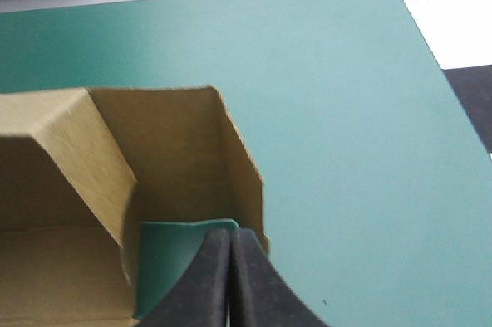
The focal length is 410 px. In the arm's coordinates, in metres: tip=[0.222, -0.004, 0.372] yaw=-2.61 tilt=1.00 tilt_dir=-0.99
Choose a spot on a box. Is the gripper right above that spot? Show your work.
Box: at (46, 261)
Spot straight below the gripper: below the image
Error right in the image ≈ -0.196 m
Error up in the image ≈ 0.105 m
Image right, in the arm's axes = (cos(yaw), sin(yaw)) = (cos(-2.61), sin(-2.61)) = (-0.862, -0.507)
Image up, in the arm's axes = (-sin(yaw), cos(yaw)) = (0.507, -0.862)
Move = error right × image right + error up × image up = -0.196 × (-0.862, -0.507) + 0.105 × (0.507, -0.862) = (0.222, 0.009) m
Target = tip + move = (0.222, -0.004) + (0.222, 0.009) = (0.444, 0.005) m
Distance to move = √(0.222² + 0.009²) = 0.222 m
Lined up (within 0.02 m)? 0.222 ≥ 0.02, so no
